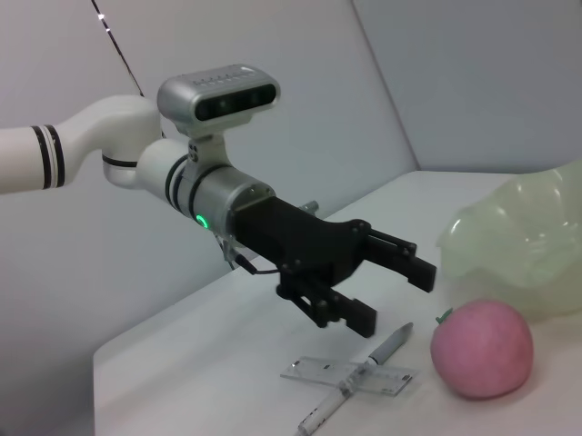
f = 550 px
Quick check: width of the peach? Measure in cm. 6.6
Estimate the distance between the camera and the peach. Measure in cm. 34.8
